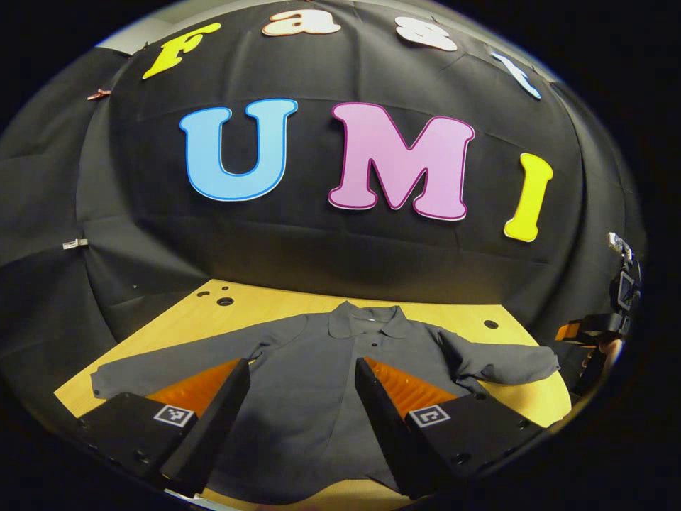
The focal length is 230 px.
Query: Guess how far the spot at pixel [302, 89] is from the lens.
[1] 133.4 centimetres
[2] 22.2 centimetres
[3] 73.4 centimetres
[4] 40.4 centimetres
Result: [4]
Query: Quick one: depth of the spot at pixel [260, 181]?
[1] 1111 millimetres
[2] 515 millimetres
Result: [2]
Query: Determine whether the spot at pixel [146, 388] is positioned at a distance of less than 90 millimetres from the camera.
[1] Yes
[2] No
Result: [2]
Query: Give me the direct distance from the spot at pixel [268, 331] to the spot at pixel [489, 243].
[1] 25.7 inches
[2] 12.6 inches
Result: [1]
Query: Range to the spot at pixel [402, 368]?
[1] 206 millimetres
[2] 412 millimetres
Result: [2]
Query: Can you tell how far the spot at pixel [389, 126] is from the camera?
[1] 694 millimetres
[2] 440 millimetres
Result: [2]
